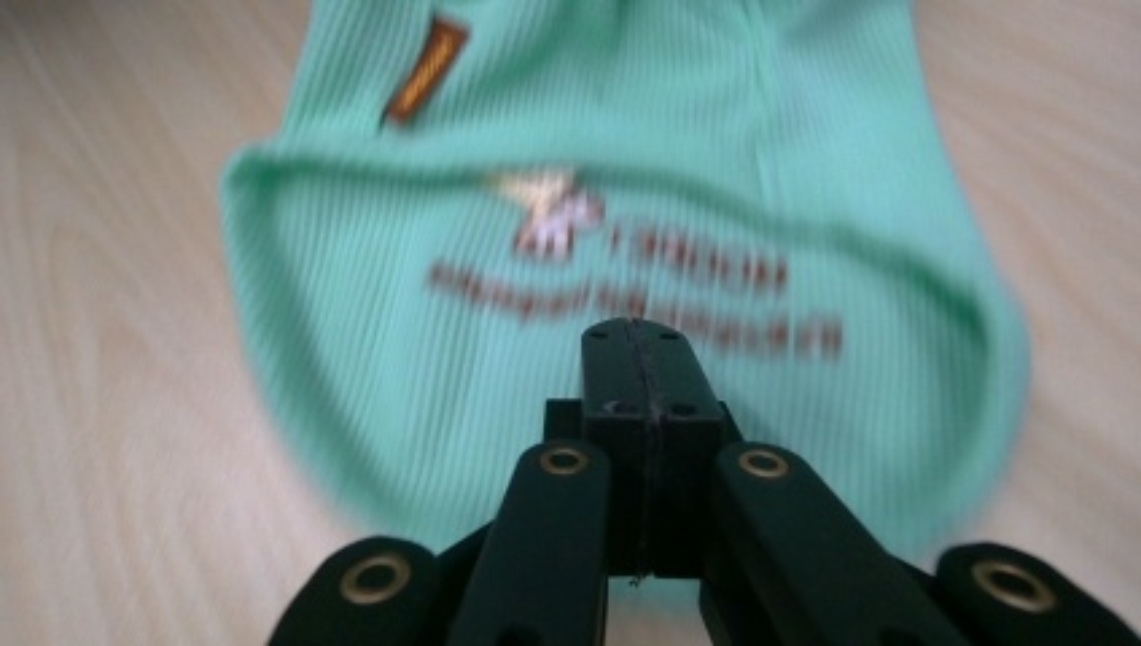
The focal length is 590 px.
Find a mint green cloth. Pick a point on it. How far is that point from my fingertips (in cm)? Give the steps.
Where the fingertips would meet: at (615, 367), depth ≈ 11.2 cm
Mint green cloth: at (663, 162), depth ≈ 15.6 cm
Ahead = object depth − fingertip depth = 15.6 − 11.2 = 4.4 cm
Right of the fingertips ≈ 1.6 cm
Down from the fingertips ≈ -5.1 cm
Total distance = √(ahead² + right² + down²) = √(4.4² + 1.6² + (-5.1)²) = 6.9 cm
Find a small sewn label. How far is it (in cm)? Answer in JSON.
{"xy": [450, 33], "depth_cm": 17.4}
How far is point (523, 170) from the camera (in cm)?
15.8
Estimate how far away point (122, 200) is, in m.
0.17
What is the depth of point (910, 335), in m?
0.13
